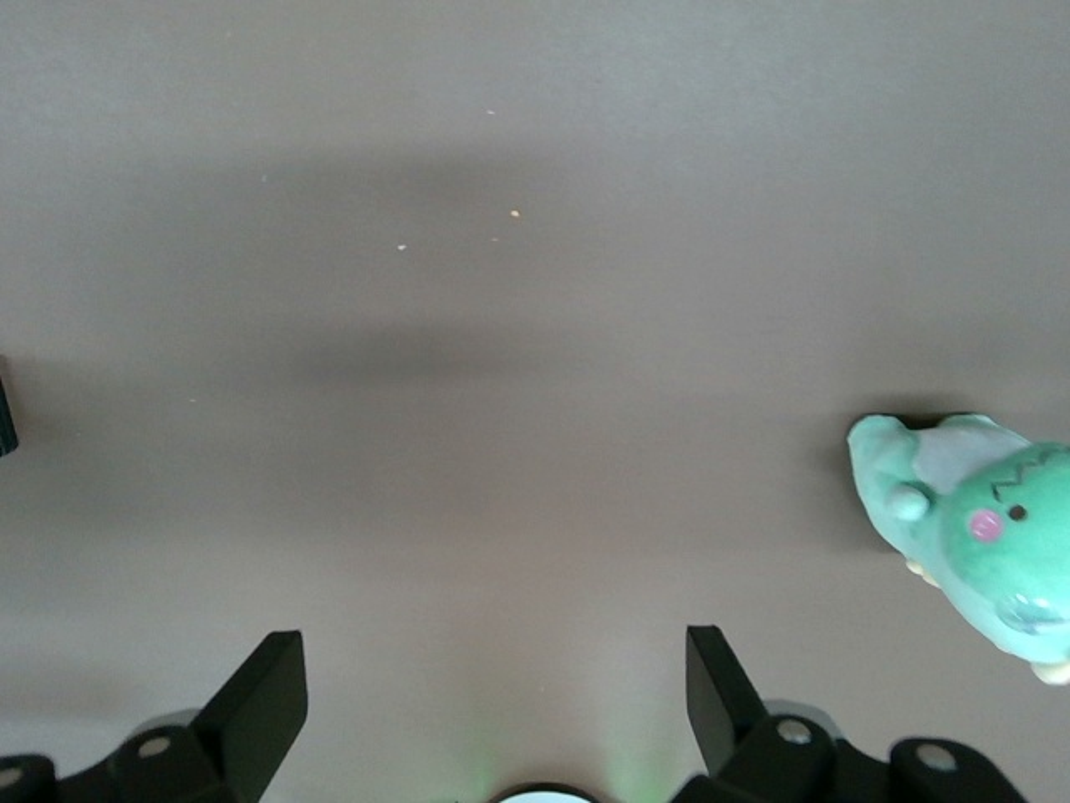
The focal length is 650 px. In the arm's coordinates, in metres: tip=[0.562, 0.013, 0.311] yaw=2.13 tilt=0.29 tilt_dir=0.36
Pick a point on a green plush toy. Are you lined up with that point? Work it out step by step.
Green plush toy: pixel (987, 532)
Where the gripper would land: (545, 313)
Gap right in the picture ≈ 0.241 m
Gap up in the picture ≈ -0.080 m
Picture right, in the arm's axes = (cos(yaw), sin(yaw)) = (cos(2.13), sin(2.13)) = (-0.531, 0.848)
Picture up, in the arm's axes = (-sin(yaw), cos(yaw)) = (-0.848, -0.531)
Move = gap right × picture right + gap up × picture up = 0.241 × (-0.531, 0.848) + (-0.080) × (-0.848, -0.531) = (-0.060, 0.247) m
Target = tip + move = (0.562, 0.013) + (-0.060, 0.247) = (0.502, 0.260) m
Distance to move = √((-0.060)² + 0.247²) = 0.254 m
Lined up (within 0.02 m)? 0.254 ≥ 0.02, so no
